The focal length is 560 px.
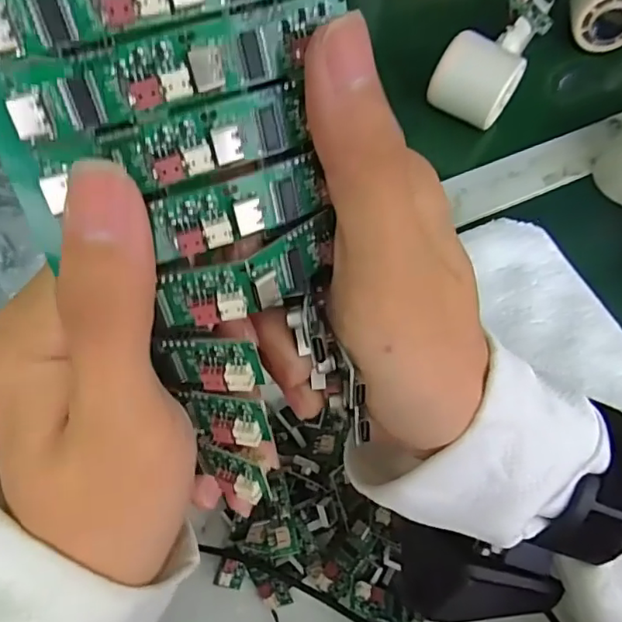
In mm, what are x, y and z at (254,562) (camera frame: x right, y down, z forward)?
(-27, 122, 265)

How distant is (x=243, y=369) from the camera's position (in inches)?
5.44

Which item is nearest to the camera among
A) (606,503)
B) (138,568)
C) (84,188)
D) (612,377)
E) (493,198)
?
(84,188)

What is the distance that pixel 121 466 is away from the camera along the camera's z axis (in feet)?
0.42

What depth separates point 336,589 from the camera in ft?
0.86

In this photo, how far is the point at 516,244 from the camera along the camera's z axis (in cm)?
40.0

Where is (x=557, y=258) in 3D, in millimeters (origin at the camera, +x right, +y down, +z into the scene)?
(166, -35, 397)

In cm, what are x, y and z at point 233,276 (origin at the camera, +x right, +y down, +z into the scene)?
(-1.9, -0.8, 13.5)

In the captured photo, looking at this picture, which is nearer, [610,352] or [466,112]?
[610,352]

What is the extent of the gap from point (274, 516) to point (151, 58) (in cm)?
20.7

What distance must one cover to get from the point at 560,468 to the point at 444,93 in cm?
34.5

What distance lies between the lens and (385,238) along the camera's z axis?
0.14 metres

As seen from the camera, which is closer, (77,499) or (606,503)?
(77,499)

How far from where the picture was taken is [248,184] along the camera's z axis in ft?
0.44

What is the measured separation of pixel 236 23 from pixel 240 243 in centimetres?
4.8

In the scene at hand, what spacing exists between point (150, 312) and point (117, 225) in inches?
0.84

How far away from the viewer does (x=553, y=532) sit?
0.19m

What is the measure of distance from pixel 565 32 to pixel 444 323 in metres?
0.50

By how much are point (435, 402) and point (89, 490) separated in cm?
9.2

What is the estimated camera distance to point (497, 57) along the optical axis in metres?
0.44

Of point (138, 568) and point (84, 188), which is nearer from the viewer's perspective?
point (84, 188)

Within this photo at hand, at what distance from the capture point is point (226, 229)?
13.3cm

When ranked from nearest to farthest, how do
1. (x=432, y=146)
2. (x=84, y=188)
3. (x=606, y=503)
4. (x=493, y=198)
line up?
(x=84, y=188) → (x=606, y=503) → (x=493, y=198) → (x=432, y=146)
